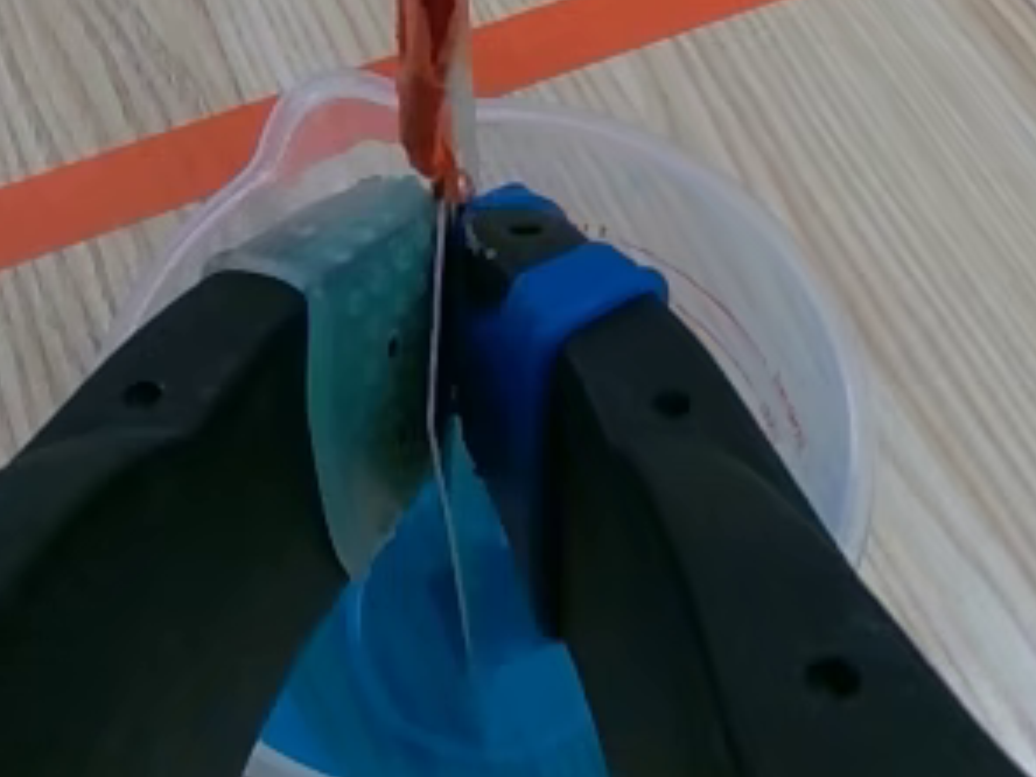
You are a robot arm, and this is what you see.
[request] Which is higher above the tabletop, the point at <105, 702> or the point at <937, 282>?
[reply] The point at <105, 702>.
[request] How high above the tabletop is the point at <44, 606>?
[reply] Approximately 16.5 cm.
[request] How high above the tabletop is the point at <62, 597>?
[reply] Approximately 16.3 cm.
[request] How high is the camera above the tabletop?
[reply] Approximately 23.7 cm.
